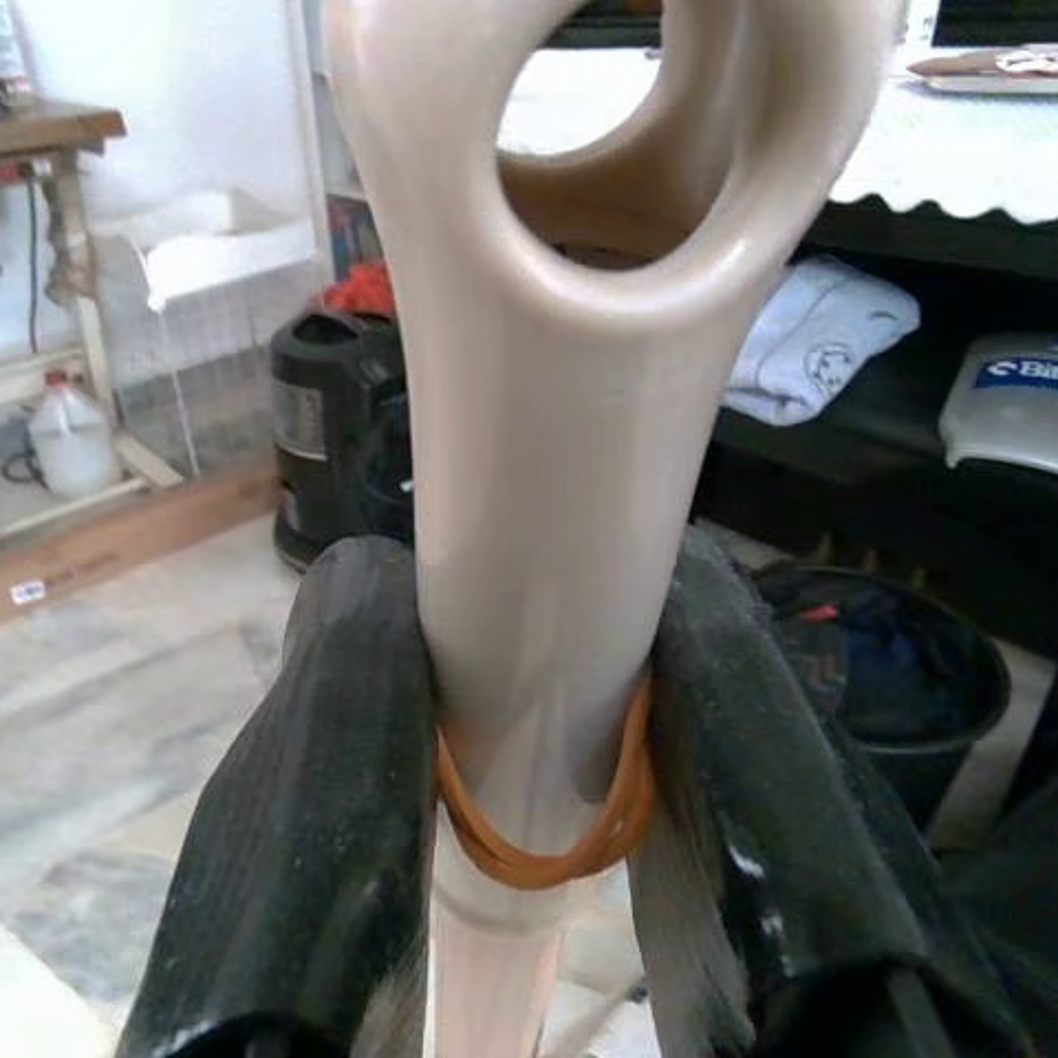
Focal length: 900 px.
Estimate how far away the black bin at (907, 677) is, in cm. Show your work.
Real size ≈ 23.9 cm
Endpoints: (815, 566), (969, 751)
Size in pixels = √((969 - 815)² + (751 - 566)²) = 241 px
Distance = focal length · real size / size in pixels = 900 · 23.9 / 241 = 89.3 cm
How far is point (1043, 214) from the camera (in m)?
0.80
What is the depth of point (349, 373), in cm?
128.3
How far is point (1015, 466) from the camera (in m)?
0.80
